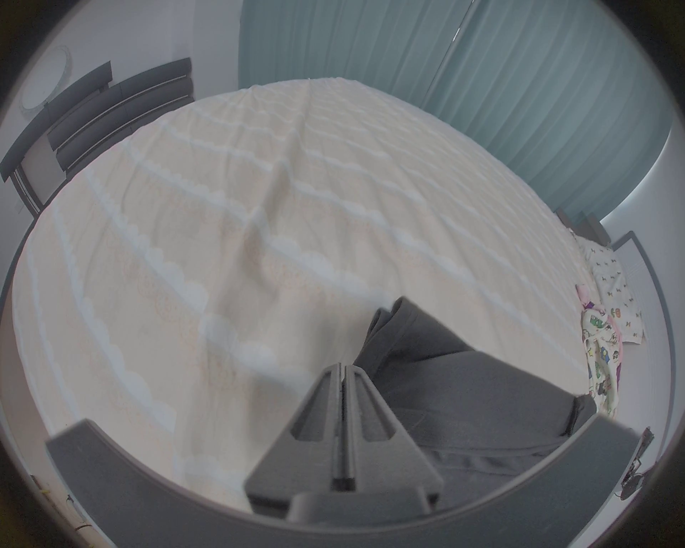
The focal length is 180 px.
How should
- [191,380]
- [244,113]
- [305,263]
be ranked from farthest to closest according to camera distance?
[244,113] → [305,263] → [191,380]

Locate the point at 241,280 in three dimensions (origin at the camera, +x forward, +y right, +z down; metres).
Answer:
(0.117, -0.068, 0.005)

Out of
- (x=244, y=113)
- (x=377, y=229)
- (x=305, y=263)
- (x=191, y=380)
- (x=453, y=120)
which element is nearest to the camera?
(x=191, y=380)

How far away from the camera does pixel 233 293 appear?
112 millimetres

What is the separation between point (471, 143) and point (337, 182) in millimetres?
848

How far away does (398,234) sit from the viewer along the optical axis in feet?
0.577

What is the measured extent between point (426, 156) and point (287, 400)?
433mm

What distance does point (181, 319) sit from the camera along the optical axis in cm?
9.7

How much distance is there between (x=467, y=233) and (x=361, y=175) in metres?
0.160

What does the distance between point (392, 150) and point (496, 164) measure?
0.684m

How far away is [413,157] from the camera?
0.952 feet

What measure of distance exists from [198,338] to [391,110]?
2.449 feet

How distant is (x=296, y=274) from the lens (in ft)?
0.432

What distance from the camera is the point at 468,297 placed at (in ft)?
0.541

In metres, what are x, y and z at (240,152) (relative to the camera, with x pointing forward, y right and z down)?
(0.191, -0.126, -0.153)

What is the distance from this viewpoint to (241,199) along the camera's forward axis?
15.3 centimetres

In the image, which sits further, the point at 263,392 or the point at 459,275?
the point at 459,275

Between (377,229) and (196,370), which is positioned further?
(377,229)

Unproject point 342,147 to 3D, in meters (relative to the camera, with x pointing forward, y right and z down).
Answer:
(0.242, 0.002, -0.186)

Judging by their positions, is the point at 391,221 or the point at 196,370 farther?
the point at 391,221

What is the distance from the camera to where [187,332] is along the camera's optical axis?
0.095m

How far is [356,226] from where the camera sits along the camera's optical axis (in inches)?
6.58

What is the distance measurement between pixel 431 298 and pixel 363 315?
0.067 metres
